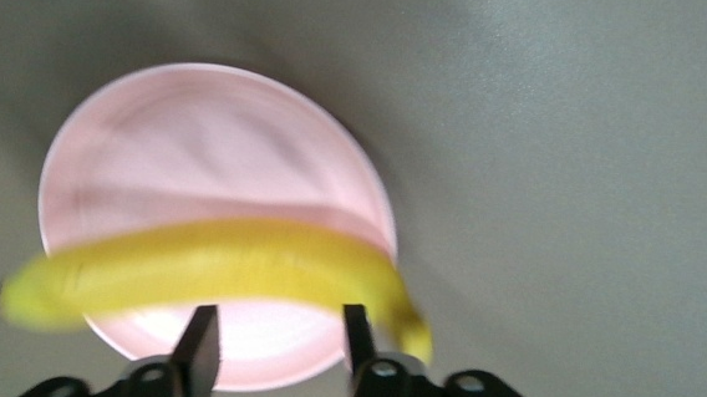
Prompt: The banana at (x=223, y=266): left or right of the hand? Reply in plain English.
Response: Left.

Prompt: Along the approach axis only, how far from the fingertips to the banana at (x=223, y=266) in m? Round it. Reply in plain English.
Response: That'd be 0.05m.

Prompt: How far must the end effector travel sideways and vertically to aim directly at the pink plate at (x=198, y=141) in m? Round it. Reply in plain English.
Response: That's 0.05m to the left and 0.05m up.

Prompt: what depth is the pink plate at (x=198, y=141) at
(Unit: m) Round it. Reply in plain English.
Response: 0.27m from the camera.

